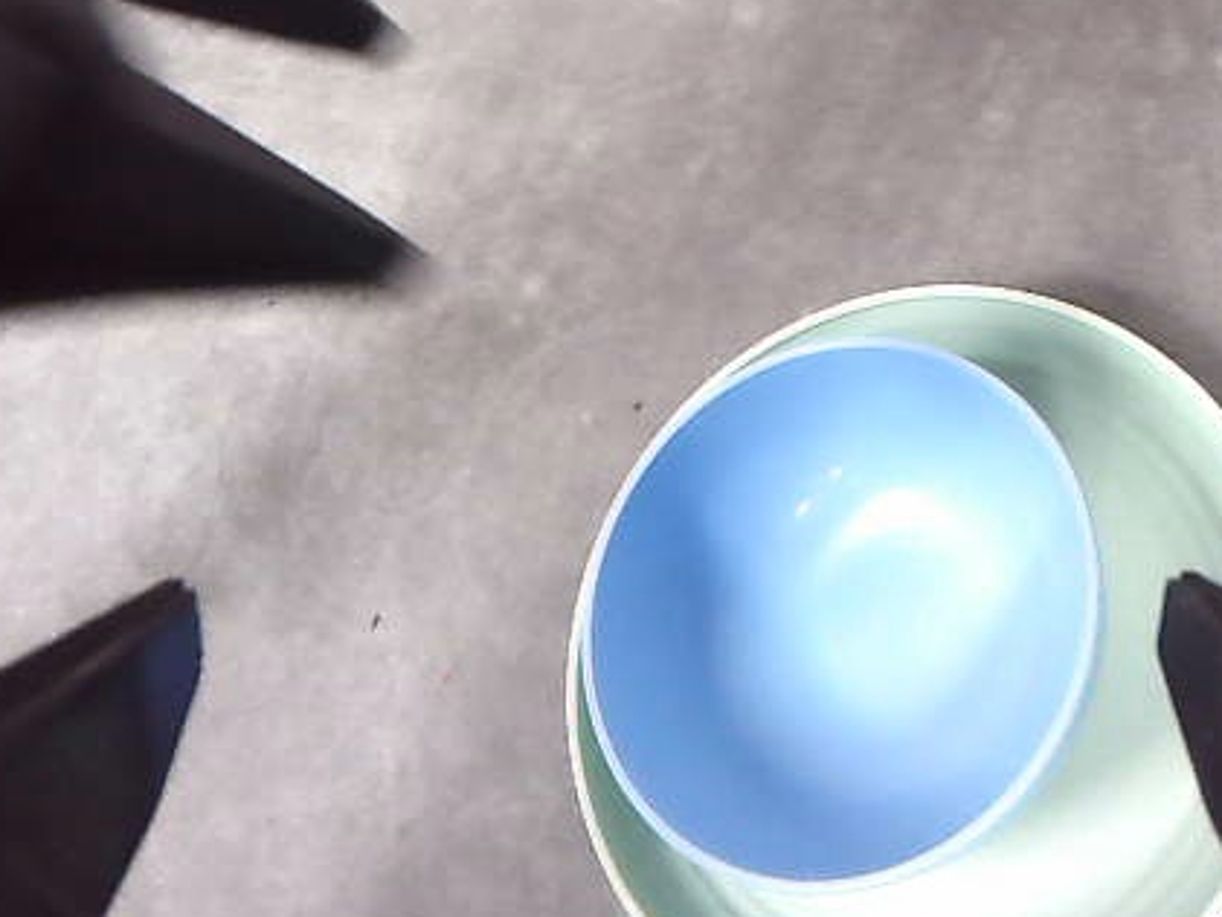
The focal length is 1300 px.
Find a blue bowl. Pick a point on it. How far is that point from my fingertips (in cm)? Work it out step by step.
Where the fingertips would meet: pixel (689, 618), depth ~ 12.3 cm
Blue bowl: pixel (840, 654), depth ~ 36.8 cm
Forward = object depth - fingertip depth = 36.8 - 12.3 = 24.5 cm
Right of the fingertips ~ 4.4 cm
Down from the fingertips ~ 6.9 cm
Total distance = sqrt(forward**2 + right**2 + down**2) = sqrt(24.5**2 + 4.4**2 + 6.9**2) = 25.8 cm
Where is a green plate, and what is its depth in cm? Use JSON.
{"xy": [1104, 880], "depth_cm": 31.0}
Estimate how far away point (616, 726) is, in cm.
34.1
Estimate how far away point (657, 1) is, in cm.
54.2
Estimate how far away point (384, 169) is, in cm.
58.3
